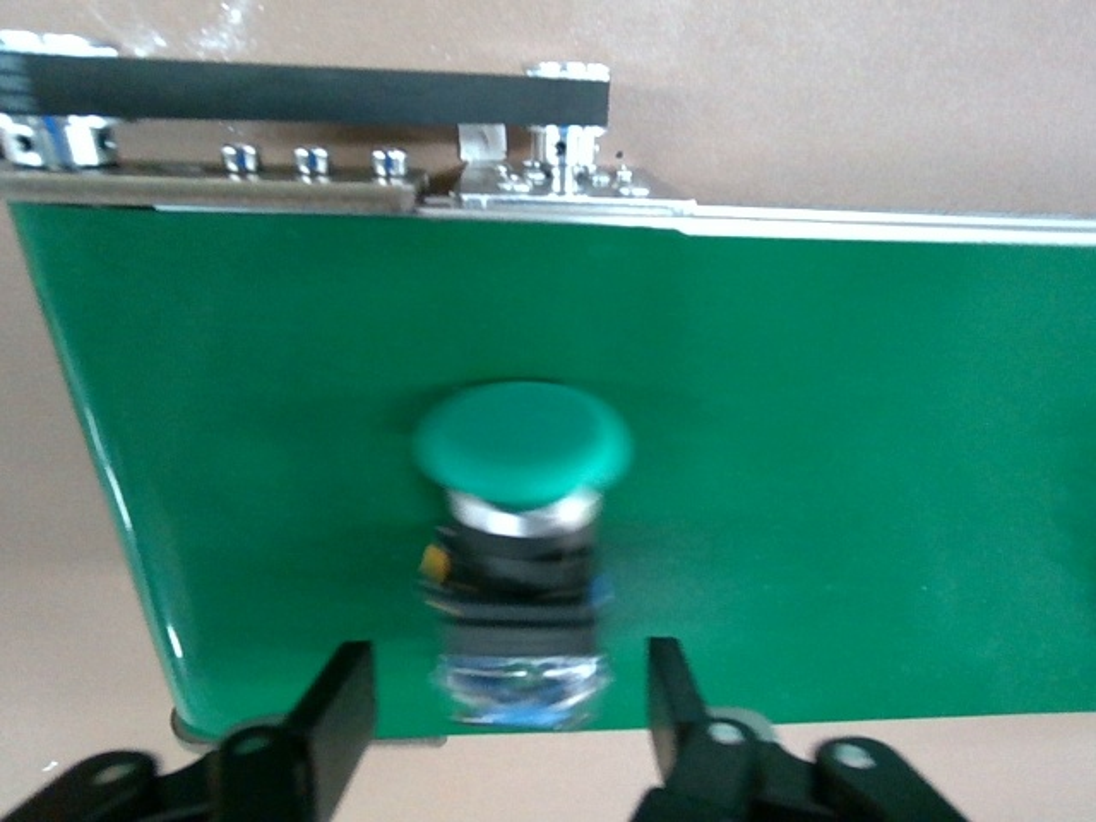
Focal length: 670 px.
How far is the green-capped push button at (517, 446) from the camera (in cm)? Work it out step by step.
True size ~ 4.8 cm
Edge pixels: (416, 446), (629, 446)
Apparent size = 629 - 416 = 213 px
Depth = focal length * true size / apparent size = 670 * 4.8 / 213 = 15.1 cm
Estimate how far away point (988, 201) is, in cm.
20.7
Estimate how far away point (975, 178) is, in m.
0.20
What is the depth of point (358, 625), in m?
0.17
